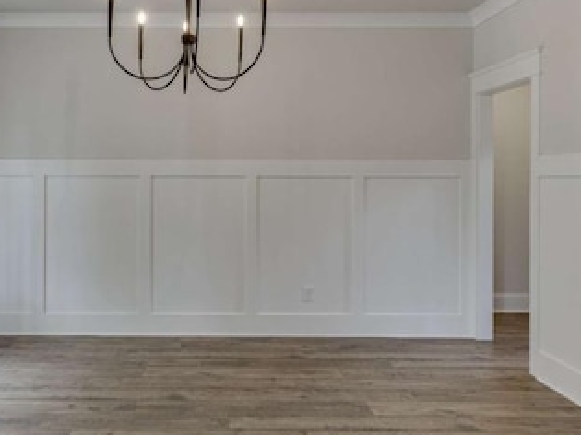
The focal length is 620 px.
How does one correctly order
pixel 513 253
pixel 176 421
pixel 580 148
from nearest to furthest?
pixel 176 421 → pixel 580 148 → pixel 513 253

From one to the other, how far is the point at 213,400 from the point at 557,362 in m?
2.07

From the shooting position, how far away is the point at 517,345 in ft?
16.8

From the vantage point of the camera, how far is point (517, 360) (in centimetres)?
471

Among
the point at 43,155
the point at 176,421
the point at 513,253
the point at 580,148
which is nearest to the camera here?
the point at 176,421

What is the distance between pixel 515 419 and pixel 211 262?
7.67 ft

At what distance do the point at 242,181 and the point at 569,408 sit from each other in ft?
8.43

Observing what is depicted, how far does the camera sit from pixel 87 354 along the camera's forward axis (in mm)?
4258

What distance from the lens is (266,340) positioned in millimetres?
4922

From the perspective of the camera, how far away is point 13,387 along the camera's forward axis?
3531mm

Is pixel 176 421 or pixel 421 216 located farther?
pixel 421 216

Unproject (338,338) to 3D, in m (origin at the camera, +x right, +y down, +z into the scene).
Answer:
(0.35, 0.94, 5.05)

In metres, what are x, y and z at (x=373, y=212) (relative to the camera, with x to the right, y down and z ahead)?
(0.63, -0.05, 5.10)

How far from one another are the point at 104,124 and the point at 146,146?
1.26ft

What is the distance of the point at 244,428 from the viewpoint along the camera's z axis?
318 cm

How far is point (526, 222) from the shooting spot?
6267 mm

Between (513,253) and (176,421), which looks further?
(513,253)

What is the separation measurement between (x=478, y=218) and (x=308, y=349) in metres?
1.70

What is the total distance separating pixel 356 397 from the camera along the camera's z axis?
12.3 feet

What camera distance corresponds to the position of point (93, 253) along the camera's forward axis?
474 centimetres

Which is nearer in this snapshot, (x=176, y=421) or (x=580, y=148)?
(x=176, y=421)

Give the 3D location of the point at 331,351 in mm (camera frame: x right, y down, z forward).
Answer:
(267, 966, 4684)

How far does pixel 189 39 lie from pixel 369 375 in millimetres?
2499
